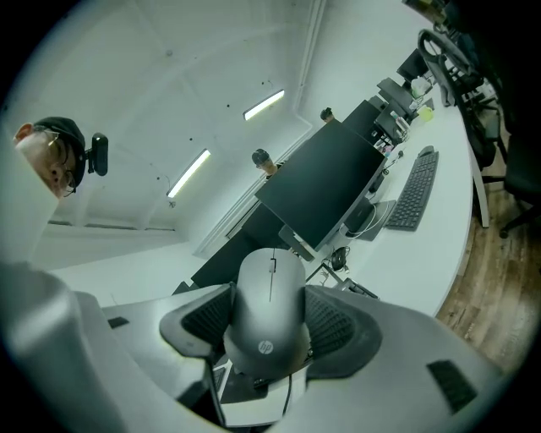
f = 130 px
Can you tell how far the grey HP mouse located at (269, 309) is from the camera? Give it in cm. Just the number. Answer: 8.9
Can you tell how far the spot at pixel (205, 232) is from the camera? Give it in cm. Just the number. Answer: 334.3
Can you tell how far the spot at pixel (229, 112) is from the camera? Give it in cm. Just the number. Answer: 234.6
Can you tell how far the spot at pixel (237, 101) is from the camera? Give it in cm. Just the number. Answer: 226.4
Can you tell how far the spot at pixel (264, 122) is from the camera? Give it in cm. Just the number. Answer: 322.7
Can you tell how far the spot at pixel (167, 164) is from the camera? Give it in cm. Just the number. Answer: 211.9
